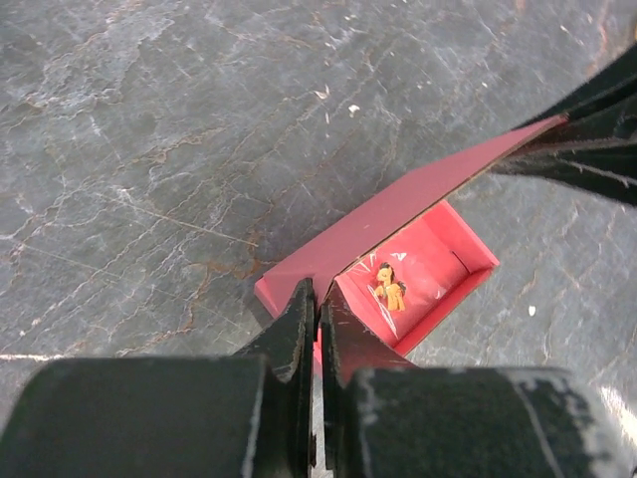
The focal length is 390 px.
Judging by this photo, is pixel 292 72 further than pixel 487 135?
No

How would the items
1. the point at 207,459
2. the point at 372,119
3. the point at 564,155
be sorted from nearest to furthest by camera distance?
the point at 207,459 < the point at 564,155 < the point at 372,119

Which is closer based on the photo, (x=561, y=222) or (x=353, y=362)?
(x=353, y=362)

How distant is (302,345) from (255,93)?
0.208 meters

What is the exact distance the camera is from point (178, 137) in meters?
0.231

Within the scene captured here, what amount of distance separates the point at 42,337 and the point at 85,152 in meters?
0.098

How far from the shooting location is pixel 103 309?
0.200 metres

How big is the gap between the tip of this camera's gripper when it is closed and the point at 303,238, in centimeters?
9.9

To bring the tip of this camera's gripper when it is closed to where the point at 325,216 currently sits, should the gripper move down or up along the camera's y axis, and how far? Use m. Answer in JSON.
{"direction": "up", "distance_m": 0.035}

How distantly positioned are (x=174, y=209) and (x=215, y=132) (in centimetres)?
5.5

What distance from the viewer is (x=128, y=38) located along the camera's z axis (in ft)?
0.761

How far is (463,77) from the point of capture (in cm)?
32.2

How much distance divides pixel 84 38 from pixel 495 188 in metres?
0.298

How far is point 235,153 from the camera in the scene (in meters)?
0.241

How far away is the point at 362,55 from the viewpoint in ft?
0.951

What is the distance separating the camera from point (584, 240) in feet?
1.093

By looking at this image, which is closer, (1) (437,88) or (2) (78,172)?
(2) (78,172)

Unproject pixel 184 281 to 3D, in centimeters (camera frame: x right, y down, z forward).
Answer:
(-7.8, 2.3, 21.7)

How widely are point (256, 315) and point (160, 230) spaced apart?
2.83 inches

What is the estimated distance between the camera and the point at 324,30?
0.283 metres

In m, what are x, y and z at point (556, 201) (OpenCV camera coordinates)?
(0.198, -0.033, 0.330)

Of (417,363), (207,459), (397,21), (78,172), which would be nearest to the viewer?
(207,459)

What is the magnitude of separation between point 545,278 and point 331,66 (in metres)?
0.233

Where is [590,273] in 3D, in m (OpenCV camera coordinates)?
(0.226, 0.028, 0.328)

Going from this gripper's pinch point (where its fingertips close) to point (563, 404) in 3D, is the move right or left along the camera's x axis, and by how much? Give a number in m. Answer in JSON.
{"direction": "right", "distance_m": 0.022}

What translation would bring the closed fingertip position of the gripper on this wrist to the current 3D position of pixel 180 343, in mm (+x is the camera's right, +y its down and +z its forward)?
(-75, 36, 60)

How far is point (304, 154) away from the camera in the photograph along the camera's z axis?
0.257 metres
